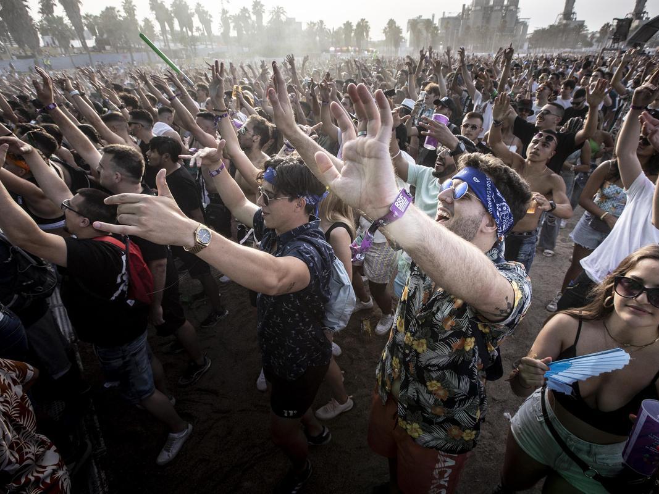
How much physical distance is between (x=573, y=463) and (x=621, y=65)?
26.9 ft

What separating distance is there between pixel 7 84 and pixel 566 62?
112ft

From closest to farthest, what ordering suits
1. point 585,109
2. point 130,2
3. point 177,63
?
1. point 585,109
2. point 177,63
3. point 130,2

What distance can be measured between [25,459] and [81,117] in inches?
384

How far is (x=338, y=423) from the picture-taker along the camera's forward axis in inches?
130

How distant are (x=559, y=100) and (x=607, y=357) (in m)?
9.13

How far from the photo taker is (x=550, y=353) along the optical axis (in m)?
1.95

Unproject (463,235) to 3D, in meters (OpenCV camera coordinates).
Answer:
(0.69, -0.06, 1.65)

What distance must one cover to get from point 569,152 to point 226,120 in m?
5.09

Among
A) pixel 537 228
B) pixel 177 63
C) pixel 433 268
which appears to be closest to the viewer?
pixel 433 268

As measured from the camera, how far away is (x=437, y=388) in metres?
1.77

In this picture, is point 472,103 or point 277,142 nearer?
point 277,142

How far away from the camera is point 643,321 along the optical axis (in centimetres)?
168

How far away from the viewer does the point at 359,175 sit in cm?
133

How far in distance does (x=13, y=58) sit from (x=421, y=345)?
198ft

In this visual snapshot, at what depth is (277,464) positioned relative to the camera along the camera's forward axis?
2939mm

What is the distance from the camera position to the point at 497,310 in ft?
4.33

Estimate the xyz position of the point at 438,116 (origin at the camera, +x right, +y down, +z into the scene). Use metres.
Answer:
(1.09, -1.30, 3.17)

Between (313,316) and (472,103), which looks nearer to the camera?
(313,316)

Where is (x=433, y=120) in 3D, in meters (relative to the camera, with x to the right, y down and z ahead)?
(1.01, -1.23, 3.10)

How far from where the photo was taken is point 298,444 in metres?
2.52

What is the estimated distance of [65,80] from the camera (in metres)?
5.29

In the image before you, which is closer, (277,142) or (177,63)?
(277,142)
